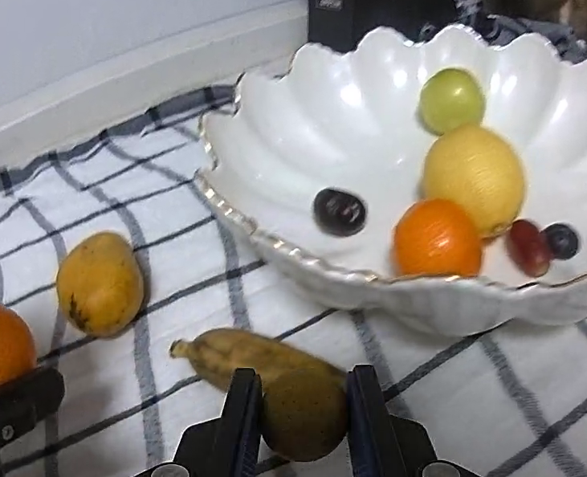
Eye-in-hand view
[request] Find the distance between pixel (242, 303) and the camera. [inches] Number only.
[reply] 10.1
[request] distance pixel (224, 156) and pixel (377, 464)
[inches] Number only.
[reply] 8.4
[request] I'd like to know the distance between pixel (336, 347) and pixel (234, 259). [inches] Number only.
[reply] 3.5
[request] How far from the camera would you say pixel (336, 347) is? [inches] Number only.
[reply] 8.8
